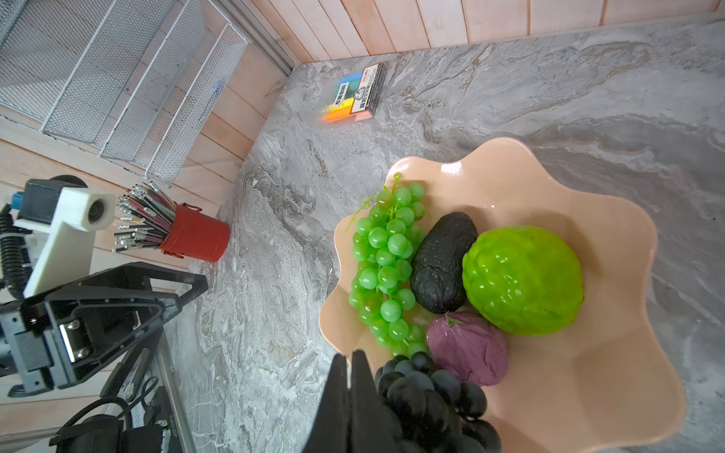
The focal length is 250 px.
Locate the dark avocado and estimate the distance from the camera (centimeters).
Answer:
(443,262), 22.5 centimeters

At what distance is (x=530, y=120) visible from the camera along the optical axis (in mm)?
274

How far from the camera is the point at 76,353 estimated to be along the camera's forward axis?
17.5cm

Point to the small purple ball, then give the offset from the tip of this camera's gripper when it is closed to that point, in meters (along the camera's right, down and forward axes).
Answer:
[467,348], offset (0.089, 0.037, 0.095)

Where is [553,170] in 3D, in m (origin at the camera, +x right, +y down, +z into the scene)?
(0.200, -0.048, 0.246)

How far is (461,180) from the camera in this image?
25.5 cm

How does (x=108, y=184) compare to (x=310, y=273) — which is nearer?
(x=310, y=273)

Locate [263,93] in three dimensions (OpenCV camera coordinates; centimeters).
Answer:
(-22.4, -32.3, 67.5)

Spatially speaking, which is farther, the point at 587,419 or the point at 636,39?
the point at 636,39

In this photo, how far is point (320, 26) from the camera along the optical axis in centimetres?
52.2

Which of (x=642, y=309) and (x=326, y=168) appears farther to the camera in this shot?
(x=326, y=168)

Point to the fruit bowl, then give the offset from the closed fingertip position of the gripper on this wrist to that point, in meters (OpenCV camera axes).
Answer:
[588, 392], offset (0.152, 0.049, 0.065)

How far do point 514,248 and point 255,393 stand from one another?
0.398m

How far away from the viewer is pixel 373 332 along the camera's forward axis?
0.804ft

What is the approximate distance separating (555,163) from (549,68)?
112 mm

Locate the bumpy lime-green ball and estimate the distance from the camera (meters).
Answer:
[522,279], 0.166 meters

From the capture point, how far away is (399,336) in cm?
23.3

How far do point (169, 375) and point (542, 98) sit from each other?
77.7cm

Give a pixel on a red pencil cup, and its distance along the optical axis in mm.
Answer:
[193,236], 520 mm

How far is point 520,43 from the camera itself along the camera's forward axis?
0.309 m

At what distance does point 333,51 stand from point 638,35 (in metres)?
0.483

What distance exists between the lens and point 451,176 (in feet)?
0.847
